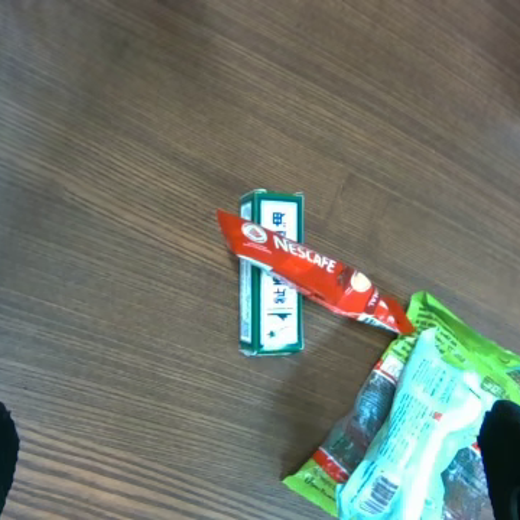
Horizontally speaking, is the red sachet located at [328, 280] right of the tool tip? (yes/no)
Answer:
yes
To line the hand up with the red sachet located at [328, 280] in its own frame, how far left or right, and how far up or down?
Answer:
right by 4.7 centimetres, down by 6.3 centimetres
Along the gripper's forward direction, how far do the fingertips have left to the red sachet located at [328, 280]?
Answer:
17.8 centimetres
